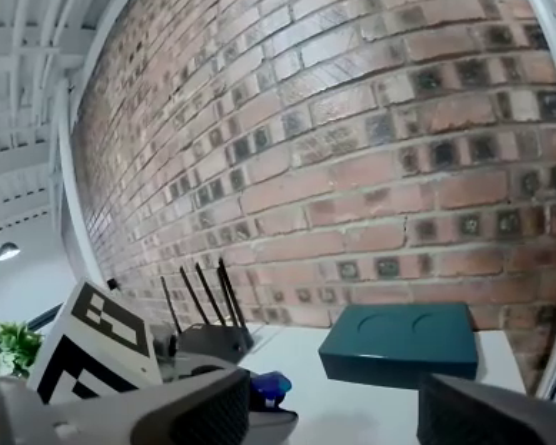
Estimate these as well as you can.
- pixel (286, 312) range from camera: 52.5 cm
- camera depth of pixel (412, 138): 29.5 cm
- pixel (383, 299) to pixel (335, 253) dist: 13.5 cm
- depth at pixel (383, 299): 36.5 cm
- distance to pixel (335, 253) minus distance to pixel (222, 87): -9.6 cm
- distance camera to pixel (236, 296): 62.7 cm
